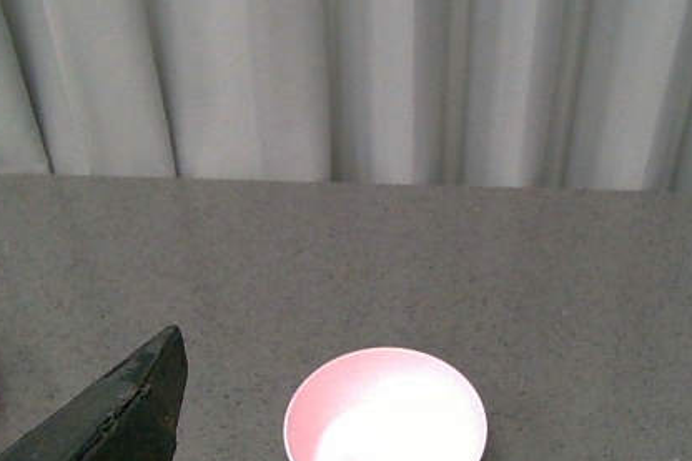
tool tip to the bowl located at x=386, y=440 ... 36.7 cm
